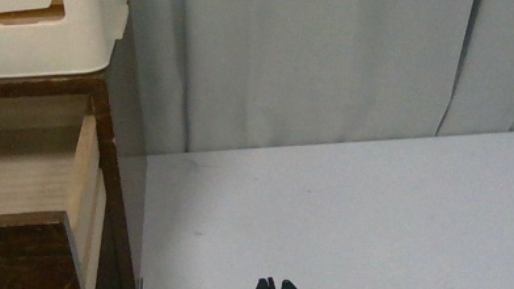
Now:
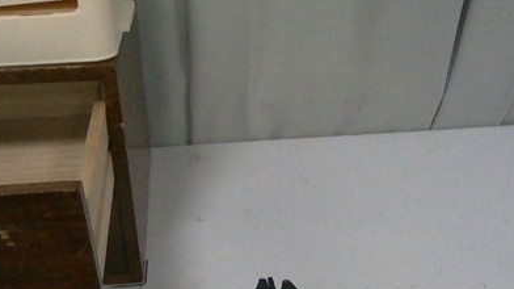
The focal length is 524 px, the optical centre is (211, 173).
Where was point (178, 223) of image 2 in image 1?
[176, 238]
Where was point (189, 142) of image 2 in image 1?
[187, 150]
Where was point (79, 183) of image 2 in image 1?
[63, 213]
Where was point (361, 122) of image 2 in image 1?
[365, 129]
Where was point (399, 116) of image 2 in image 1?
[404, 122]
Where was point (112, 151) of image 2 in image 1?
[103, 168]
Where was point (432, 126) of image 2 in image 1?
[438, 132]
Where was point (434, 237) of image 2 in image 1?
[443, 251]
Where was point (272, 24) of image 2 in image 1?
[273, 28]
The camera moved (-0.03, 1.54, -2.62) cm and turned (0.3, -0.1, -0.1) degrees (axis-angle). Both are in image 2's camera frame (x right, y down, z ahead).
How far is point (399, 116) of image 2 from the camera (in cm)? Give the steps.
Match in image 1: (404, 122)
Lens distortion: small
Without the rotation = (404, 122) rotated by (-0.3, 0.1, 0.1) degrees = (405, 125)
Shift in y = 125 - 116 = 9 px, too small to triangulate
Depth ≈ 71.7 cm
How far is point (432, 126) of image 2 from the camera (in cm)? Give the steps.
Match in image 1: (438, 132)
Lens distortion: small
Without the rotation = (438, 132) rotated by (-0.3, 0.1, 0.1) degrees = (439, 135)
Shift in y = 135 - 126 = 9 px, too small to triangulate
Depth ≈ 73.8 cm
